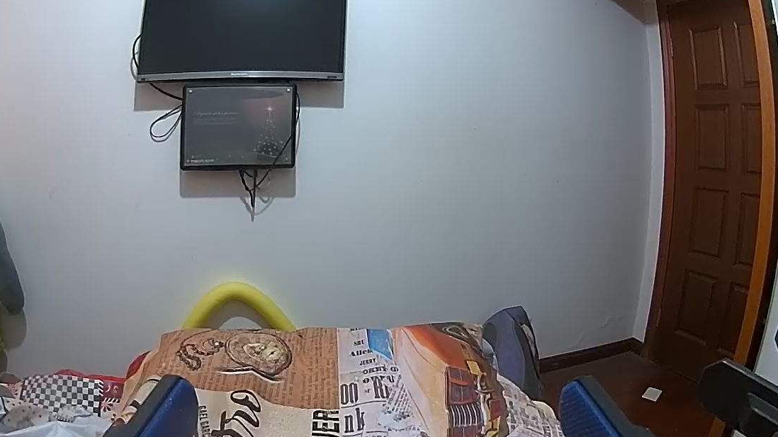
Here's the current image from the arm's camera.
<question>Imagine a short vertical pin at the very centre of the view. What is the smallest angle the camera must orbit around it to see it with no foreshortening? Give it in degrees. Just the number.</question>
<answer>6</answer>
